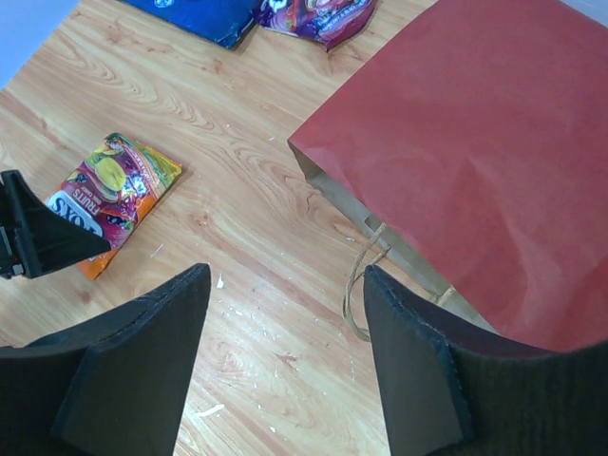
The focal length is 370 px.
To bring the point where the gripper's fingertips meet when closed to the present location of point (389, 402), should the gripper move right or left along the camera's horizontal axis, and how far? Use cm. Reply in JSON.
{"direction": "right", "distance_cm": 3.2}

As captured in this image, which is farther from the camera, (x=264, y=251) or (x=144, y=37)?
(x=144, y=37)

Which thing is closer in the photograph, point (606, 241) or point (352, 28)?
point (606, 241)

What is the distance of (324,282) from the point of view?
0.415m

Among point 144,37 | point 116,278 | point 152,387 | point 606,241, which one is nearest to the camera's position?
point 152,387

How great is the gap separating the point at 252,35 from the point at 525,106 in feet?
1.249

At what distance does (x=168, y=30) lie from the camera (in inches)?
21.55

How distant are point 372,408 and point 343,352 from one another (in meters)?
0.061

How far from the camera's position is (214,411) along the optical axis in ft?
1.296

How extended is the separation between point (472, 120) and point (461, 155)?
3.3 centimetres

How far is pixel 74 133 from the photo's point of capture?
52.3cm

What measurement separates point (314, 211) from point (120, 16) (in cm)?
44.9

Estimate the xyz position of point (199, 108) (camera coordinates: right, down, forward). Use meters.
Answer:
(-0.138, -0.159, 0.502)

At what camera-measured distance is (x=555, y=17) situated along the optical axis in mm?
309

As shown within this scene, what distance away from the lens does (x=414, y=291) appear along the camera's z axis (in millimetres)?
397

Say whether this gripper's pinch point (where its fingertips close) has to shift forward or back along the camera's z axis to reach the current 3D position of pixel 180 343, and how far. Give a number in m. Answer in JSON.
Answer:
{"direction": "back", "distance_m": 0.036}

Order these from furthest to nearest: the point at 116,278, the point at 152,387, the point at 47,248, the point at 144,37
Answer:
1. the point at 144,37
2. the point at 116,278
3. the point at 47,248
4. the point at 152,387

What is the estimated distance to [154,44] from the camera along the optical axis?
1.787ft

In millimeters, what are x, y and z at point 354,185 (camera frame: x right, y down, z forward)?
(45, -34, 312)

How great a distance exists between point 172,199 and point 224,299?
14.9 cm

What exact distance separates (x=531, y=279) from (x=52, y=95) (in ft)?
2.143

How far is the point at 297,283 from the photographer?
1.375 ft

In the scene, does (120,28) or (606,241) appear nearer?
(606,241)

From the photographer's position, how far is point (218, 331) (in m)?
0.418

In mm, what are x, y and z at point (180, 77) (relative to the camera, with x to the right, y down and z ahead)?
(-172, -210, 521)

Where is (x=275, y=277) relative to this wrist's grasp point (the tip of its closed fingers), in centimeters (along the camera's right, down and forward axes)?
(-2.3, 4.0, 27.5)

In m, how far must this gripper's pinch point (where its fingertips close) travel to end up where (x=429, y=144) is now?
0.211
